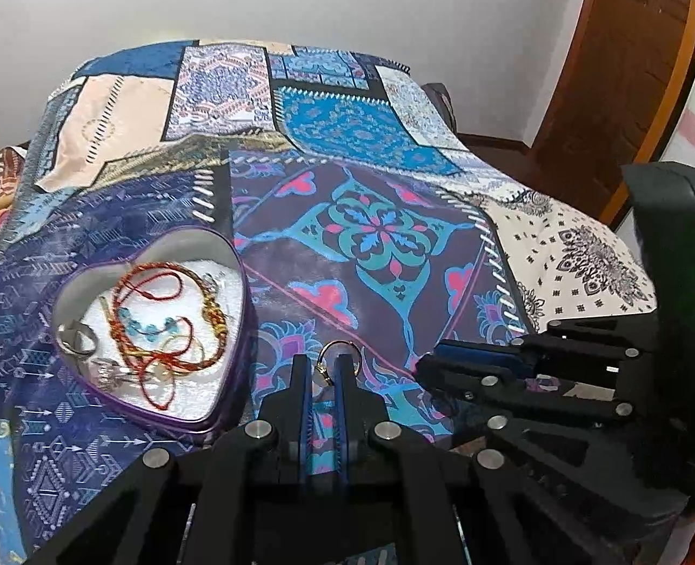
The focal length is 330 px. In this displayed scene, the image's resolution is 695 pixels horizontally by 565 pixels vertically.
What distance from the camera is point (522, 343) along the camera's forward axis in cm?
14.7

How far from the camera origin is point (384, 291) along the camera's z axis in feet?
0.633

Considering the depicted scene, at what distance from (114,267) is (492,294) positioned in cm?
23.3

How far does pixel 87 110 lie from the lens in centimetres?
33.4

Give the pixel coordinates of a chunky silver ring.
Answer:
(78, 340)

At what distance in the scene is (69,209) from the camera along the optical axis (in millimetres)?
173

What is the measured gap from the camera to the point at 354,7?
39.92 inches

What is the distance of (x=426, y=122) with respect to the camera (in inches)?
22.76

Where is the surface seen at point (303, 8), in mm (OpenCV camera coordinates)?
(-150, -1071, 963)

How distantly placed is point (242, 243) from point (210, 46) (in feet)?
1.945

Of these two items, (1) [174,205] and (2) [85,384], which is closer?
(2) [85,384]

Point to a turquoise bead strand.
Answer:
[143,324]

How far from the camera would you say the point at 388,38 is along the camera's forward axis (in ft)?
3.826

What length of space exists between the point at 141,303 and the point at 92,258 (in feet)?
0.230

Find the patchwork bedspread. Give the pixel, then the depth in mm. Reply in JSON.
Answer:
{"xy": [378, 237], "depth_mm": 208}

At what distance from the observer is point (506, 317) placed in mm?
219

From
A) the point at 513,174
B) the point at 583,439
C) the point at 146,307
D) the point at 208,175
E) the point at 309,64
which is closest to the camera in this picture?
the point at 583,439

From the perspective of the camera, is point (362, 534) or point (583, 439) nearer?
point (583, 439)

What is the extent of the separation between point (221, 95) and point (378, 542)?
0.578 meters

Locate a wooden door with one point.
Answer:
(637,58)

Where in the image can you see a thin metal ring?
[336,353]

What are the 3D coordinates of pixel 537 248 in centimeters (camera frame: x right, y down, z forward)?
(16.7, -2.9, 25.7)

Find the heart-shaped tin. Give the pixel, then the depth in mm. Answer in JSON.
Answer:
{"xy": [238, 312], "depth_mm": 140}
